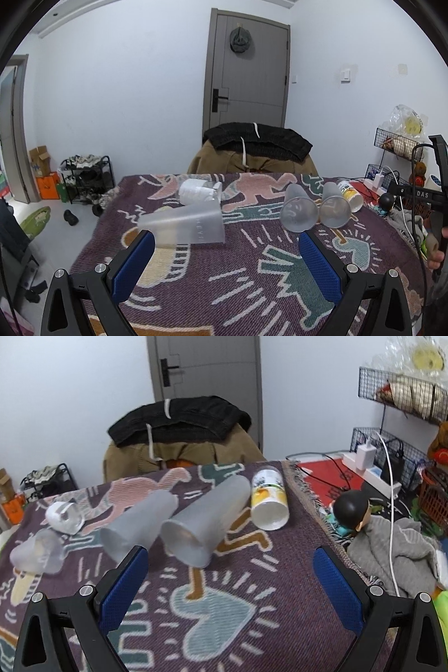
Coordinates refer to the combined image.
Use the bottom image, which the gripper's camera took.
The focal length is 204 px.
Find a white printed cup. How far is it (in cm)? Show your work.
Location: (269, 499)
Edge pixels: (250, 500), (287, 498)
Size in the image = √((287 − 250)² + (500 − 498)²) = 37 px
Actual size ≈ 6.0 cm
Depth = focal length × actual size / size in the image = 204 × 6.0 / 37 = 33.1 cm
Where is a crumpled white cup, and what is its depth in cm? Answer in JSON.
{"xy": [65, 516], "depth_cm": 32.1}
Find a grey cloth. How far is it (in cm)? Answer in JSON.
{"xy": [397, 553], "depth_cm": 20.9}
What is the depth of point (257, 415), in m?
1.683
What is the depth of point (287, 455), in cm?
138.3
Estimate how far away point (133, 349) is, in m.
1.152
